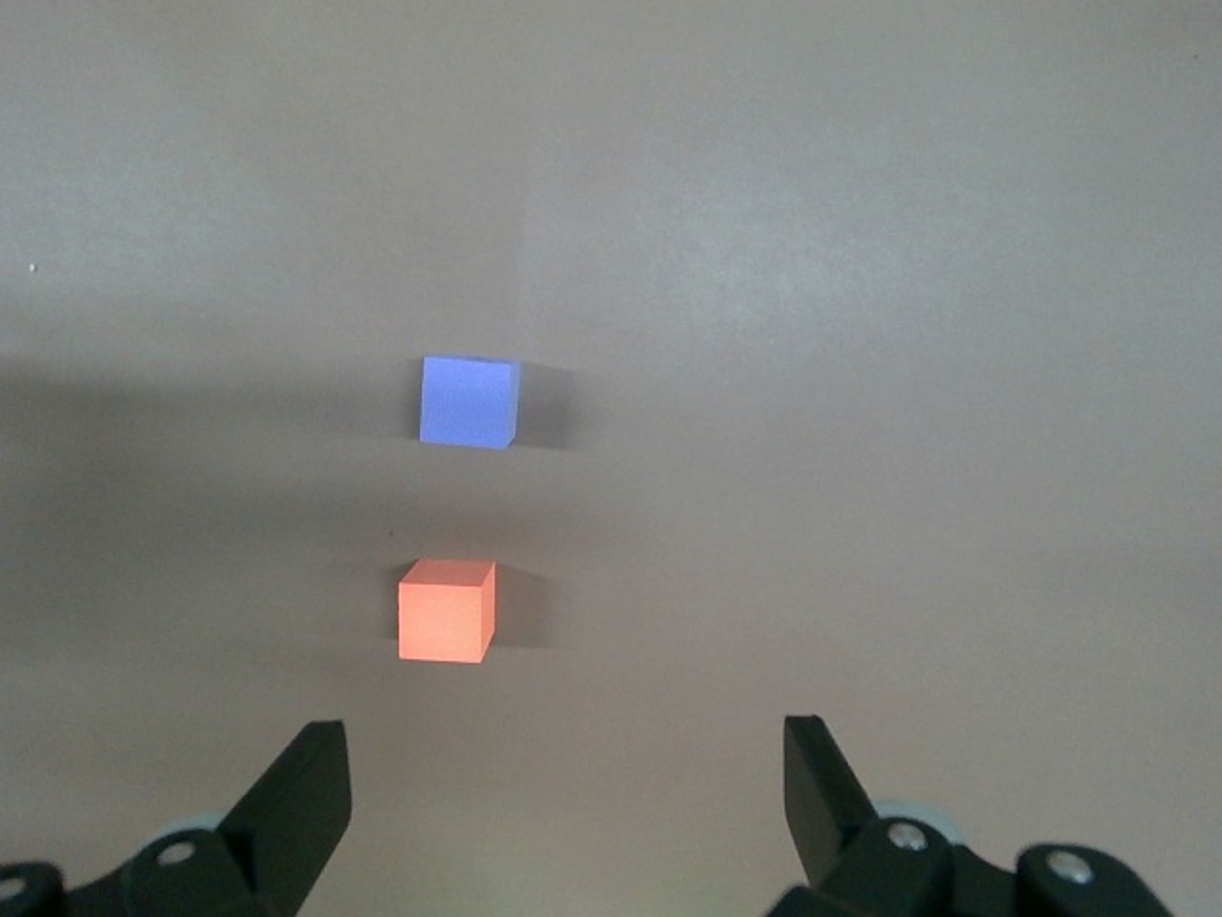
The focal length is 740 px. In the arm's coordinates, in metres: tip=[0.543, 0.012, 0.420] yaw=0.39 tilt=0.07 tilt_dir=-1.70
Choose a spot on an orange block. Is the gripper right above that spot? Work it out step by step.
Orange block: at (447, 597)
Where the gripper would land: (614, 443)
Gap right in the picture: about -0.123 m
Gap up in the picture: about -0.105 m
Picture right, in the arm's axes = (cos(yaw), sin(yaw)) = (cos(0.39), sin(0.39)) = (0.925, 0.380)
Picture up, in the arm's axes = (-sin(yaw), cos(yaw)) = (-0.380, 0.925)
Move = gap right * picture right + gap up * picture up = -0.123 * (0.925, 0.380) + (-0.105) * (-0.380, 0.925) = (-0.074, -0.144) m
Target = tip + move = (0.543, 0.012) + (-0.074, -0.144) = (0.469, -0.132) m
Length of the move = sqrt((-0.074)^2 + (-0.144)^2) = 0.162 m
Lined up (within 0.02 m)? 0.162 >= 0.02, so no
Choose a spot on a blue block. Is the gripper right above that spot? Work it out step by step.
Blue block: at (468, 405)
Where the gripper would land: (614, 443)
Gap right in the picture: about -0.099 m
Gap up in the picture: about 0.038 m
Picture right, in the arm's axes = (cos(yaw), sin(yaw)) = (cos(0.39), sin(0.39)) = (0.925, 0.380)
Picture up, in the arm's axes = (-sin(yaw), cos(yaw)) = (-0.380, 0.925)
Move = gap right * picture right + gap up * picture up = -0.099 * (0.925, 0.380) + 0.038 * (-0.380, 0.925) = (-0.106, -0.002) m
Target = tip + move = (0.543, 0.012) + (-0.106, -0.002) = (0.437, 0.010) m
Length of the move = sqrt((-0.106)^2 + (-0.002)^2) = 0.106 m
Lined up (within 0.02 m)? 0.106 >= 0.02, so no
